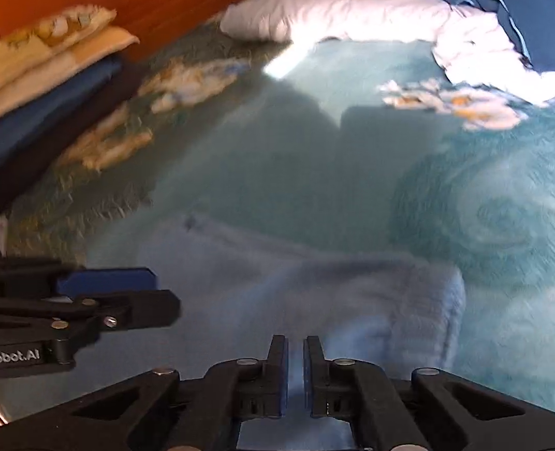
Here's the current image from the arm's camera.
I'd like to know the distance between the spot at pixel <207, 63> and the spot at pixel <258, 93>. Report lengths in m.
0.274 metres
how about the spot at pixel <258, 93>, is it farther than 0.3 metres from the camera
yes
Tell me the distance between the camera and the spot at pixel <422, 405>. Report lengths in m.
0.077 metres
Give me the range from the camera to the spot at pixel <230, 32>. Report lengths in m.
0.763 metres
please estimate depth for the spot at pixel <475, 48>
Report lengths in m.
0.433 metres
